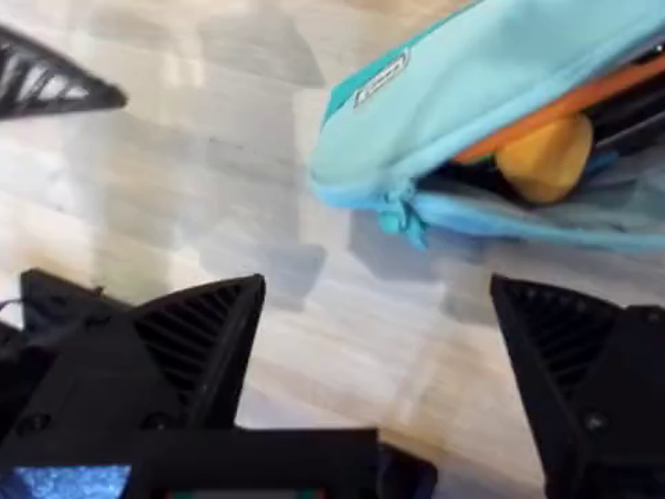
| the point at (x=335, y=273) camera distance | 330mm. |
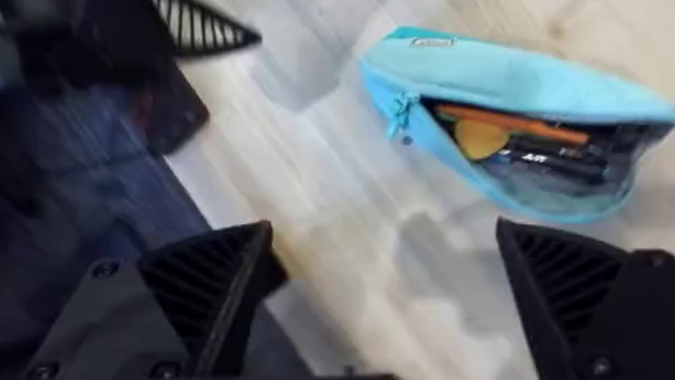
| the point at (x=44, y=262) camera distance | 1735mm. |
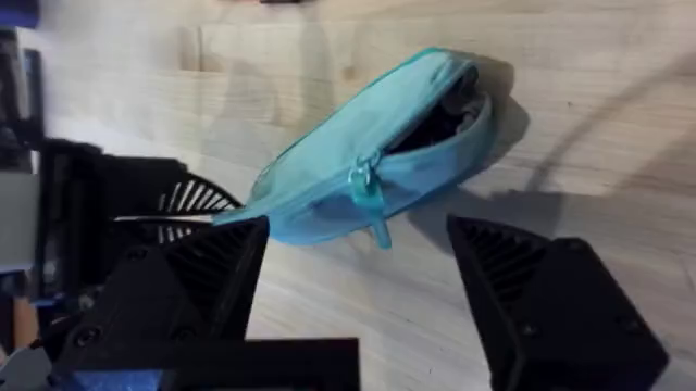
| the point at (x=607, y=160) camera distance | 221mm. |
